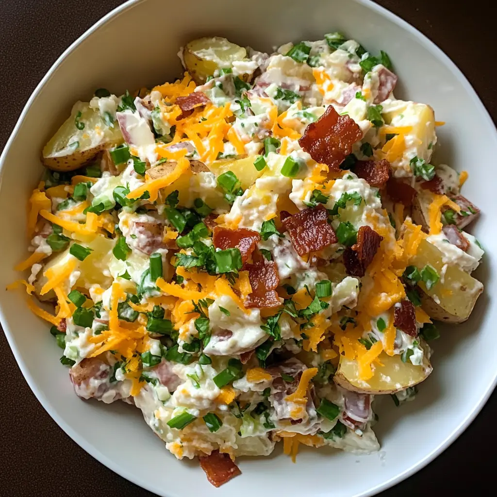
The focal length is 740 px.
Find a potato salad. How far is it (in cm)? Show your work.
Pixel: (253, 248)
Edge pixels: (13, 286), (475, 206)
Span in the image = √((475 - 13)² + (286 - 206)²) = 469 px
Real span ≈ 21.3 cm
Distance from the camera = focal length × real span / span in the image = 740 × 21.3 / 469 = 33.6 cm
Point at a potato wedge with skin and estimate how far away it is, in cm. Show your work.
Pixel: (382, 374)
Edge pixels: (333, 378), (430, 372)
Span in the image = √((430 - 333)² + (378 - 372)²) = 97 px
Real span ≈ 4.3 cm
Distance from the camera = focal length × real span / span in the image = 740 × 4.3 / 97 = 32.8 cm
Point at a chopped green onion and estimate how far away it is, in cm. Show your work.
Pixel: (228, 373)
Edge pixels: (216, 386), (240, 362)
Span in the image = √((240 - 216)² + (386 - 362)²) = 34 px
Real span ≈ 1.5 cm
Distance from the camera = focal length × real span / span in the image = 740 × 1.5 / 34 = 32.6 cm
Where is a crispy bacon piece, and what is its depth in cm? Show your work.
Pixel: (330, 138)
Edge pixels: (310, 156), (353, 119)
Span in the image = √((353 - 310)² + (156 - 119)²) = 57 px
Real span ≈ 2.5 cm
Distance from the camera = focal length × real span / span in the image = 740 × 2.5 / 57 = 32.5 cm
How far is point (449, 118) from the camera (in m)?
0.36
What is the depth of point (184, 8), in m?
0.36
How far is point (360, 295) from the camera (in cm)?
33.1
